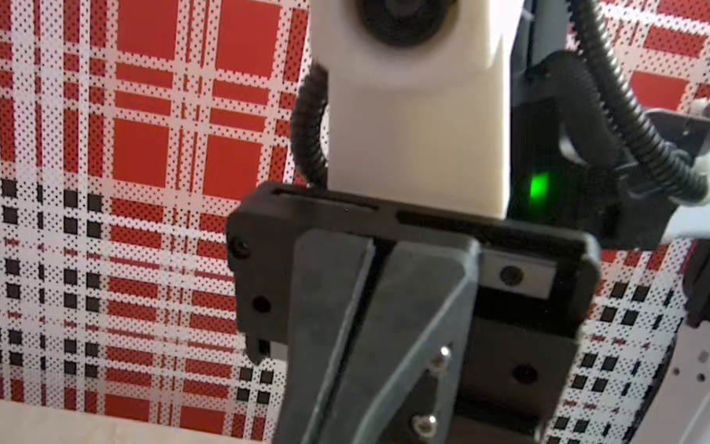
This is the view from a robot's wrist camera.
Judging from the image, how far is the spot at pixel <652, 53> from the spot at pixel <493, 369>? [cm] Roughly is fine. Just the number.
65
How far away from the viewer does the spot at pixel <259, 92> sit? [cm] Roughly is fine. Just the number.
65
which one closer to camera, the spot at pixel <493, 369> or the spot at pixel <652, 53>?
spot at pixel <493, 369>
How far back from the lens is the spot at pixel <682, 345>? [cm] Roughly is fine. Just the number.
44
